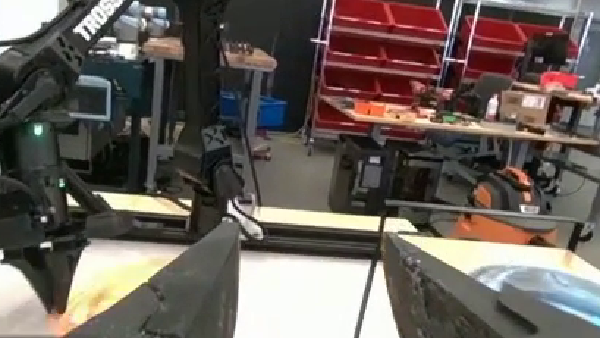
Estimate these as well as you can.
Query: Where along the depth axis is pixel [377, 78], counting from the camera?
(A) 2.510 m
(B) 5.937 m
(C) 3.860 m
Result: C
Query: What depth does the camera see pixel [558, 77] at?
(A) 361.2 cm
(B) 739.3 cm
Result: A
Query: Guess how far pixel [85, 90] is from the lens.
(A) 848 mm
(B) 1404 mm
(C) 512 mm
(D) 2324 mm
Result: D
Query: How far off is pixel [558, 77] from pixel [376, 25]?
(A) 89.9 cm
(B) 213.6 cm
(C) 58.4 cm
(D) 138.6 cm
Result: D
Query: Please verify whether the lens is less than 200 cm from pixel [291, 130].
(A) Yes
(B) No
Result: B
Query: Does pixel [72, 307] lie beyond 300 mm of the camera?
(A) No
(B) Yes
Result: B
